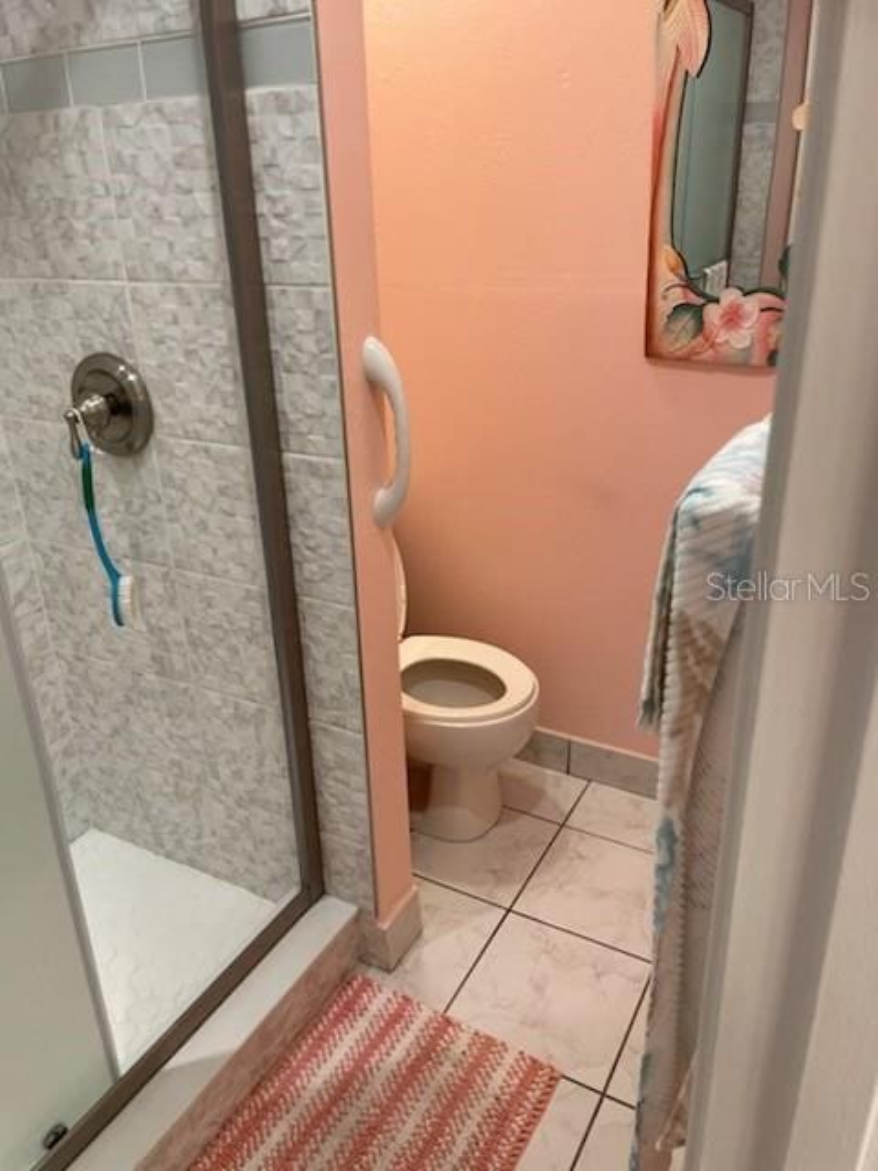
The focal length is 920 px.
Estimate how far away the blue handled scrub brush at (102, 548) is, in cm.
164.4
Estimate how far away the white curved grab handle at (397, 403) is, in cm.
137.3
